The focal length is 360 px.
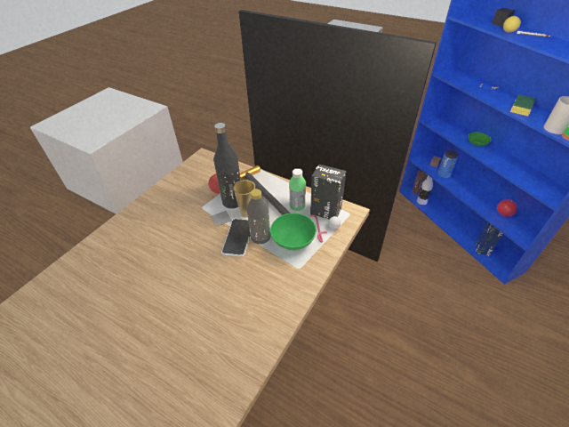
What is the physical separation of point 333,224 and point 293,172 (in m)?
0.207

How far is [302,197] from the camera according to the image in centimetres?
117.7

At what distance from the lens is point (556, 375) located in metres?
1.482

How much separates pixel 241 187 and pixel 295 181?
18.0 cm

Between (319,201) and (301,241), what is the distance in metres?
0.141

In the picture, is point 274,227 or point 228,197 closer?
point 274,227

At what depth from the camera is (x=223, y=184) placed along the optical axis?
1.153 metres

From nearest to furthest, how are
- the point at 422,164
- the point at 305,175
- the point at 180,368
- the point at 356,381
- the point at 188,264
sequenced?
1. the point at 180,368
2. the point at 188,264
3. the point at 356,381
4. the point at 305,175
5. the point at 422,164

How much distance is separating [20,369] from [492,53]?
2.053 meters

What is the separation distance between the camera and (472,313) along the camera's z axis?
168.9 cm

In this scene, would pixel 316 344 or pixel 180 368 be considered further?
pixel 316 344

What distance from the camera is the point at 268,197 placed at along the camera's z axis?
48.38 inches

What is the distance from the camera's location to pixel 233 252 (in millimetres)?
1081

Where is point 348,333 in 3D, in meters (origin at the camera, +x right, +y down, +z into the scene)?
(0.291, 0.547, 1.636)

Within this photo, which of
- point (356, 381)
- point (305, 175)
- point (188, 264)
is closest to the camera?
point (188, 264)

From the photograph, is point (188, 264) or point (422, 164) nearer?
point (188, 264)

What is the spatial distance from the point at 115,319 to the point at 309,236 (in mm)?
589

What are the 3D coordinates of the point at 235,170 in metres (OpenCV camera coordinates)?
(-0.155, -0.136, 1.126)

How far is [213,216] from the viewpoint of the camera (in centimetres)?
119.8

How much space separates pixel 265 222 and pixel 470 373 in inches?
45.02

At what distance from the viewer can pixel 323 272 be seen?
1.031m

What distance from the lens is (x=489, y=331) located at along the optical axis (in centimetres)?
162.5

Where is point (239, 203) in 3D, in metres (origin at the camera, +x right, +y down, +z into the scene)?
(-0.144, -0.033, 1.147)
